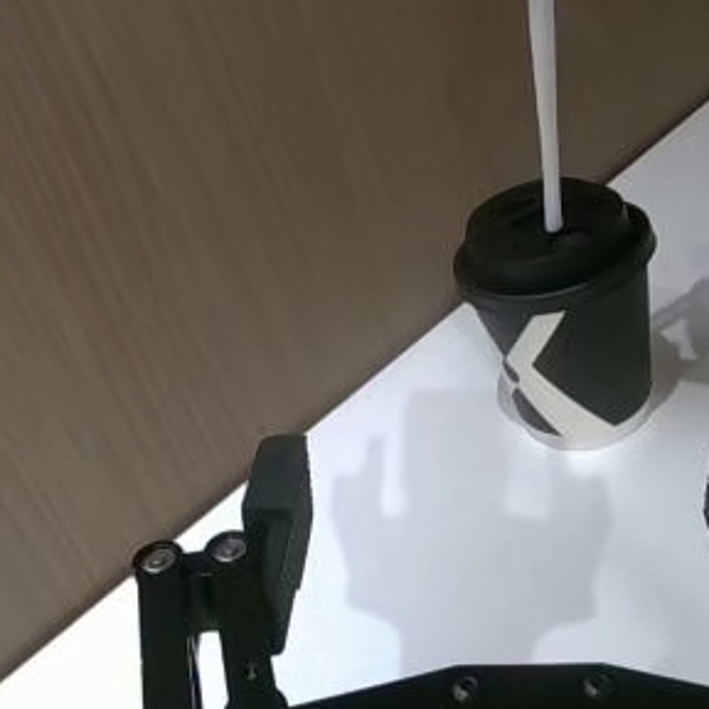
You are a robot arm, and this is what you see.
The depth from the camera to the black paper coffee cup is 16in.
